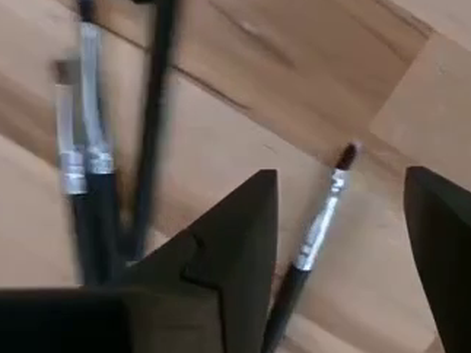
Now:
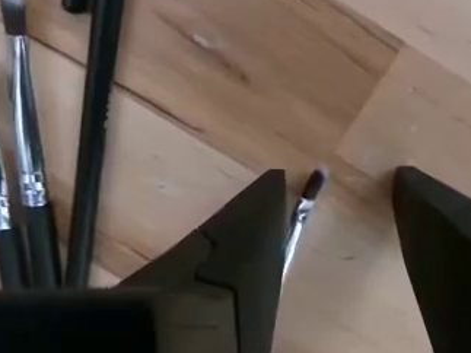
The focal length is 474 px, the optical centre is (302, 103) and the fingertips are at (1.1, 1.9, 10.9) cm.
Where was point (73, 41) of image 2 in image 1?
[134, 28]
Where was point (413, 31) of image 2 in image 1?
[442, 19]
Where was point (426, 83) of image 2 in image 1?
[454, 66]
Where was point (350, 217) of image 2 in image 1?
[382, 189]
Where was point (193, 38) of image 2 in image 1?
[242, 26]
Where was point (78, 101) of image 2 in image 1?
[139, 81]
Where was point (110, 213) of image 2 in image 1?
[166, 182]
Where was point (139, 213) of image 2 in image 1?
[191, 182]
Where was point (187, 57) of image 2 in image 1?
[237, 43]
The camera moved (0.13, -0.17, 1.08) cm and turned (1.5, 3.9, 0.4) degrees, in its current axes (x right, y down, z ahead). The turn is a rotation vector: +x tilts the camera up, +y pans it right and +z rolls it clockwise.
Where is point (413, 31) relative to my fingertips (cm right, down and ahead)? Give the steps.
Same point in image 1: (442, 19)
Lens distortion: small
Corrected for the turn = (442, 19) rotated by (-1.5, -3.9, -0.4) degrees = (407, 32)
Disparity in x = 407 - 413 = -6 px, too small to triangulate
Estimated depth ~ 9.8 cm
Right of the camera = (x - centre x) * depth / focal length = (413 - 302) * 9.8 / 474 = 2.3 cm
Down from the camera = (y - centre y) * depth / focal length = (31 - 103) * 9.8 / 474 = -1.5 cm
From the fingertips = (right, down, depth) - fingertips = (2.3, -1.5, 9.8) - (1.1, 1.9, 10.9) = (1.2, -3.4, -1.1) cm
If I closed now, would that point be between the fingertips? no
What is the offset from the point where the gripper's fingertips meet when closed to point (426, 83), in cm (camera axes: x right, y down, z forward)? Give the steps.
Same point in image 1: (454, 66)
Lens distortion: small
Corrected for the turn = (454, 66) rotated by (-1.5, -3.9, -0.4) degrees = (419, 78)
Disparity in x = 419 - 426 = -7 px, too small to triangulate
Estimated depth ~ 10.1 cm
Right of the camera = (x - centre x) * depth / focal length = (426 - 302) * 10.1 / 474 = 2.6 cm
Down from the camera = (y - centre y) * depth / focal length = (83 - 103) * 10.1 / 474 = -0.4 cm
From the fingertips = (right, down, depth) - fingertips = (2.6, -0.4, 10.1) - (1.1, 1.9, 10.9) = (1.5, -2.3, -0.8) cm
If I closed now, would that point be between the fingertips? no
